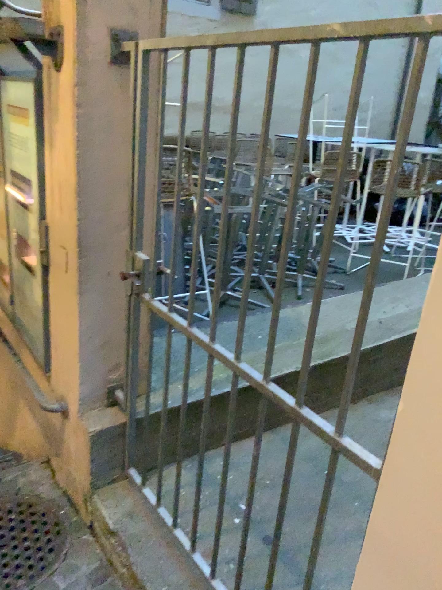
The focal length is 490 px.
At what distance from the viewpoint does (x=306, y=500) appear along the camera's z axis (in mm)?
2146

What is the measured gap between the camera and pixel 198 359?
2.39m

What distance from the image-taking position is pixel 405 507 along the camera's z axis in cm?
76

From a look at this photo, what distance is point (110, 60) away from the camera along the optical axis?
1655 millimetres

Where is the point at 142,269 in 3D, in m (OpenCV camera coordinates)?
(-0.30, -0.07, 1.87)

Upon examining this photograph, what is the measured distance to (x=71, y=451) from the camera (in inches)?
85.6

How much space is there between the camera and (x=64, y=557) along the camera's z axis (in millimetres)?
1997

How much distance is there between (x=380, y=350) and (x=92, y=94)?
239 cm

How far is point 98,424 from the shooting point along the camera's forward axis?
6.85ft

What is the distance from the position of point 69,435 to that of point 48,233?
0.89m

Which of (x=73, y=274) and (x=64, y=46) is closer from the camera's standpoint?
(x=64, y=46)

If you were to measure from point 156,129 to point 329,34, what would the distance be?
873 mm

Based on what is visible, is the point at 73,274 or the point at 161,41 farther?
the point at 73,274

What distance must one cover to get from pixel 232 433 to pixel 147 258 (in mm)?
962

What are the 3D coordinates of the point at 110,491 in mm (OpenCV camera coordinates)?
(-467, 862, 2076)

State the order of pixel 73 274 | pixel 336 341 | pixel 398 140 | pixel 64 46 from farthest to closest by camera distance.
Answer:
pixel 336 341, pixel 73 274, pixel 64 46, pixel 398 140

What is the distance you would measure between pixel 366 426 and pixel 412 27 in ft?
7.35

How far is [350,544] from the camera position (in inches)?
76.5

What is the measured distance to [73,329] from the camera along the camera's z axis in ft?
6.44

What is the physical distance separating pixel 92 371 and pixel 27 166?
3.76 ft

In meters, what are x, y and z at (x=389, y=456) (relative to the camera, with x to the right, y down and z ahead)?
(0.27, 0.27, 0.78)

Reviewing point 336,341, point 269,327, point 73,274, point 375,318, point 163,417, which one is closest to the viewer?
point 269,327

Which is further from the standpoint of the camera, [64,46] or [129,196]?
[129,196]
